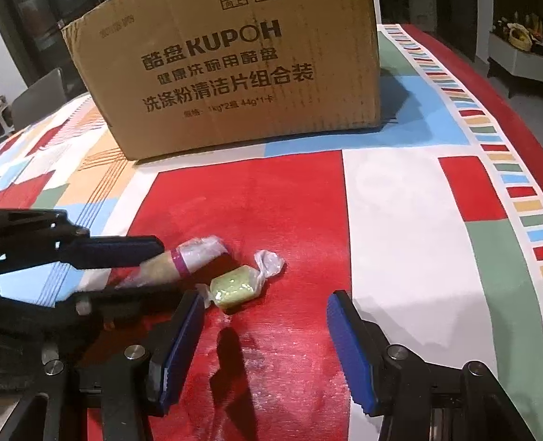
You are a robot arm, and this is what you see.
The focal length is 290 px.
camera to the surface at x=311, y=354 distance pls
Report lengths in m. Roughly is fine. 0.12
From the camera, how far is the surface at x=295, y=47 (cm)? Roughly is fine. 16
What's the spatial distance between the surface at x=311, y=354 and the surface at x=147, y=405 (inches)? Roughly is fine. 3
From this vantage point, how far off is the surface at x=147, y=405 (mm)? 61
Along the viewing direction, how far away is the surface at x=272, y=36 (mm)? 157
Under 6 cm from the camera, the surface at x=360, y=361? No
